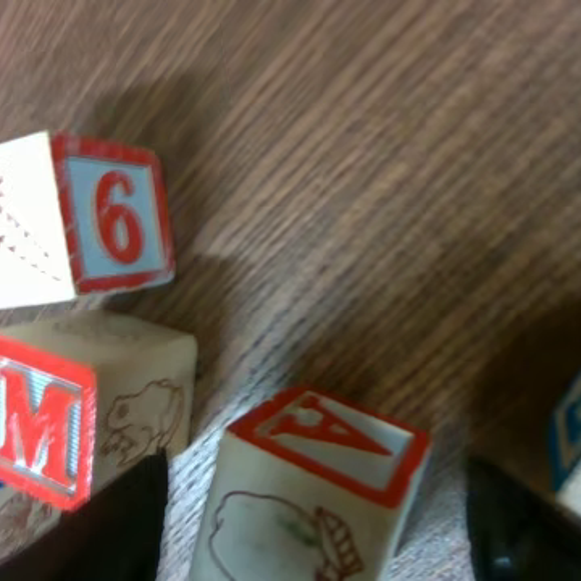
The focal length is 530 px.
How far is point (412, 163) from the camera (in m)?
0.100
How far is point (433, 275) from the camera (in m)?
0.101
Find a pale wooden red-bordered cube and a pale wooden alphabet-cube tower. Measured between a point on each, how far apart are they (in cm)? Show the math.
Pale wooden red-bordered cube: pixel (55, 208), depth ~ 9.7 cm
Pale wooden alphabet-cube tower: pixel (84, 372), depth ~ 9.8 cm
Gap in the image plane ~ 3.1 cm
Depth gap = 9.8 - 9.7 = 0.1 cm
Straight-line distance = sqrt(gap in the image plane**2 + depth gap**2) = sqrt(3.1**2 + 0.1**2) = 3.1 cm
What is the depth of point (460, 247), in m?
0.099
